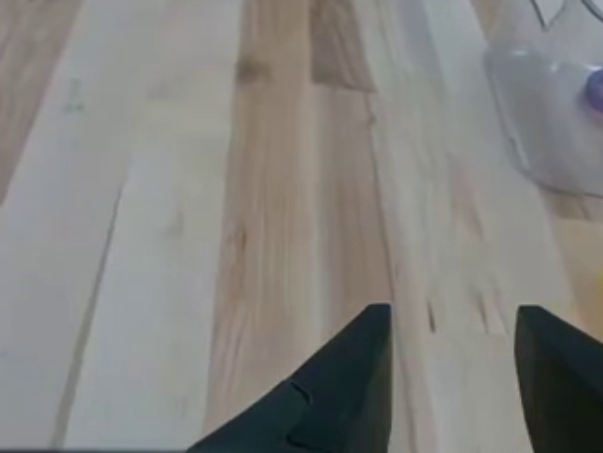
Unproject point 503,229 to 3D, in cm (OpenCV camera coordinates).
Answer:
(10.8, 0.2, 31.0)

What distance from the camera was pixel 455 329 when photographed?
0.264 meters

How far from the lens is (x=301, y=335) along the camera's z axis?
251 millimetres

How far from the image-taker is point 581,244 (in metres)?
0.313

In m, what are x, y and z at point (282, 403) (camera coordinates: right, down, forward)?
(-0.002, 0.020, 0.070)

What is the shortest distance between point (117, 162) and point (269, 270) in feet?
0.290

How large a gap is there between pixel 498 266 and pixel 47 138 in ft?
0.727

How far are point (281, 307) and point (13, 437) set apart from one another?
10.2 cm

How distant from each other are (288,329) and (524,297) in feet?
0.385

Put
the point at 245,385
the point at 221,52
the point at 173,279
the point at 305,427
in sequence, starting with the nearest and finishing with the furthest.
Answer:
the point at 305,427
the point at 245,385
the point at 173,279
the point at 221,52

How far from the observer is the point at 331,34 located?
396 mm

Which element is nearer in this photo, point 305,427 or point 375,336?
point 305,427

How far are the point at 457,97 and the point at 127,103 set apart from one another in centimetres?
19.6

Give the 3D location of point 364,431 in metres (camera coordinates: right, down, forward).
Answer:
(0.008, 0.025, 0.072)

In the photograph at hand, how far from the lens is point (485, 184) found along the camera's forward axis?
1.082 ft

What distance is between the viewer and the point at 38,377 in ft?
0.733

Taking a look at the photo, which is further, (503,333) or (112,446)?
(503,333)

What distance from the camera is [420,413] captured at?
0.773 feet

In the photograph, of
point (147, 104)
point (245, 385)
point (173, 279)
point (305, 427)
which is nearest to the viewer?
point (305, 427)

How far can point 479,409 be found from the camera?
24.1 cm

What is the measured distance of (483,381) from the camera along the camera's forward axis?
0.249 meters

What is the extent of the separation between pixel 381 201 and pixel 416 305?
63 mm
